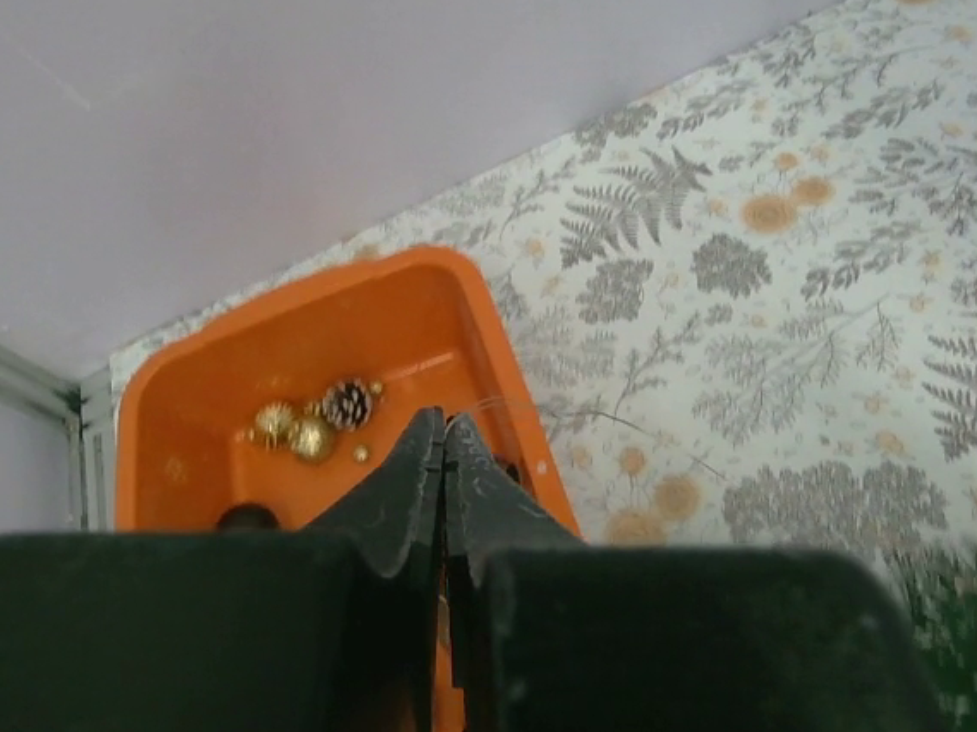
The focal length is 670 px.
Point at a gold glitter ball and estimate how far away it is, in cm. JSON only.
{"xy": [309, 433], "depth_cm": 51.9}
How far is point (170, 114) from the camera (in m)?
0.488
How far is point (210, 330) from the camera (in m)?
0.496
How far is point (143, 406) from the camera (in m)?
0.487
